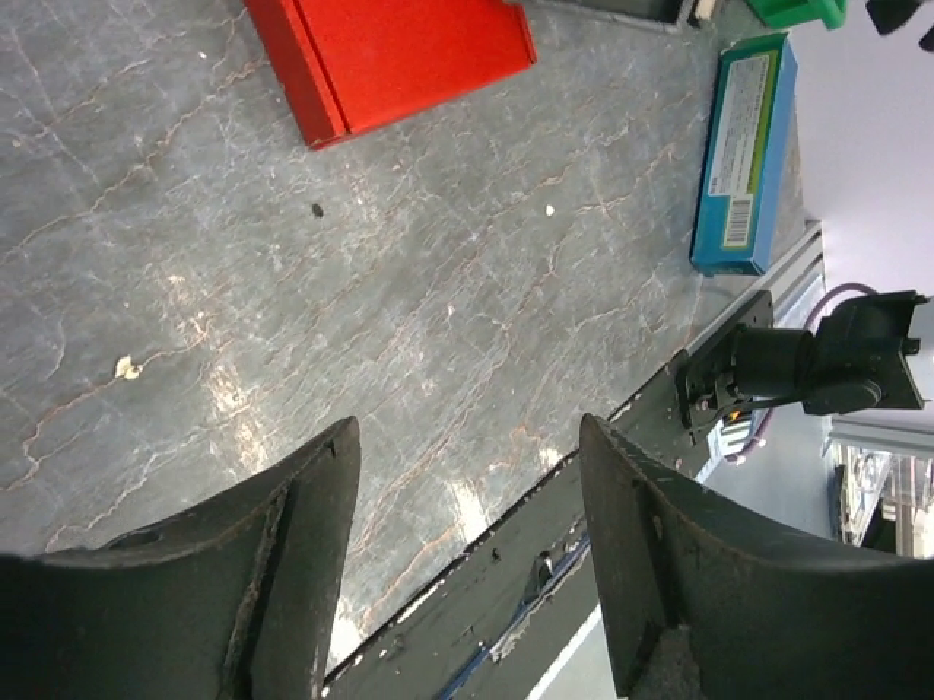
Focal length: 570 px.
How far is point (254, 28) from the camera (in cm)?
21.2
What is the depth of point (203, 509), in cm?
8.7
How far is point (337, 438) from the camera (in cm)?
12.1
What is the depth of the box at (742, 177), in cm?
47.0
